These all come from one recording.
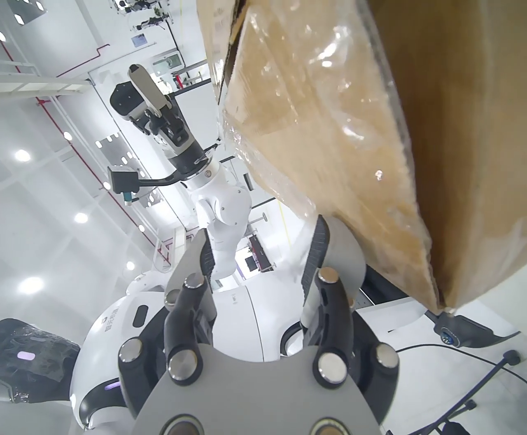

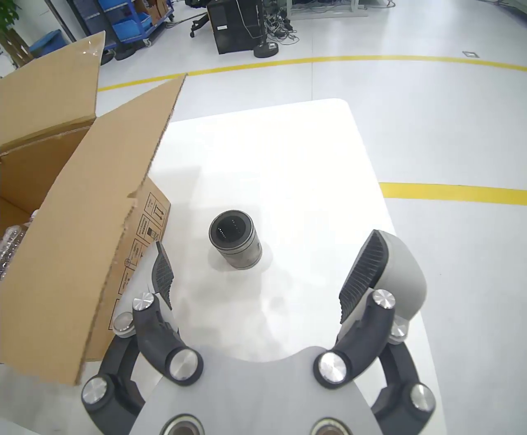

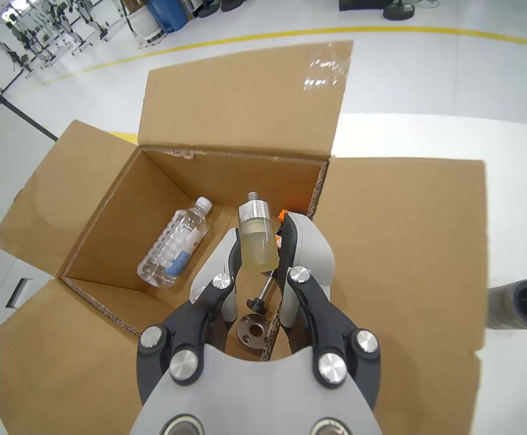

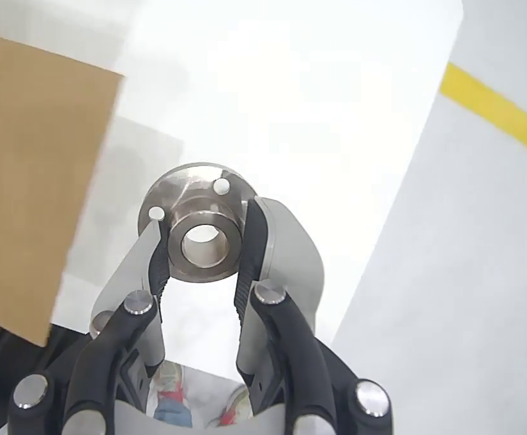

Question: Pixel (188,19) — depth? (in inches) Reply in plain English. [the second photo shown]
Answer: It's 119.7in away.

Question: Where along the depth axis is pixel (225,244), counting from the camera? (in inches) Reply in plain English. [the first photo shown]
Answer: Roughly 19.3in from the viewpoint.

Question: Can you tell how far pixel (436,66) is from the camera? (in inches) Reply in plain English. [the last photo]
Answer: That's 17.3in.

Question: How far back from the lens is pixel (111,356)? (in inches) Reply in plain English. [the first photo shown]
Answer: That's 15.3in.

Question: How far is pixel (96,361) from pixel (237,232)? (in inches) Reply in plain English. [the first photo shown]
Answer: Straight line: 15.0in.

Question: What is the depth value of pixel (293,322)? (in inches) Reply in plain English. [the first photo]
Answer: Somewhere near 18.0in.

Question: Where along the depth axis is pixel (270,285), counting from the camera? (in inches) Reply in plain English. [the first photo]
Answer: Estimated at 20.6in.

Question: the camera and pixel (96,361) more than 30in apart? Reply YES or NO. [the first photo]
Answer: NO.

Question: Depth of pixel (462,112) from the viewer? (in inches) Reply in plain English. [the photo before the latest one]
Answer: Looks like 40.2in.

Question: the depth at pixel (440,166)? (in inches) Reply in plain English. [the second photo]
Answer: The depth is 41.2in.

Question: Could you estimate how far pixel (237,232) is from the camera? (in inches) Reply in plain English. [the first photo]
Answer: 18.6in or so.

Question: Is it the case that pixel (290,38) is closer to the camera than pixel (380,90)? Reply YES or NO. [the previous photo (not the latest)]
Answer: NO.

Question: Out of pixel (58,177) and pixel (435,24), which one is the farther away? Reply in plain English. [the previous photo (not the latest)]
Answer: Pixel (435,24) is farther.

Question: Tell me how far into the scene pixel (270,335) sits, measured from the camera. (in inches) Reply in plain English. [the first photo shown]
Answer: It's roughly 17.9in from the lens.

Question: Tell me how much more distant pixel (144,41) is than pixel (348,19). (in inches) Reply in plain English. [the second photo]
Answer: Pixel (144,41) is 18.0in farther back.

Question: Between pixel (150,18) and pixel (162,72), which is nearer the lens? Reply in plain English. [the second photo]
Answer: Pixel (162,72) is nearer.

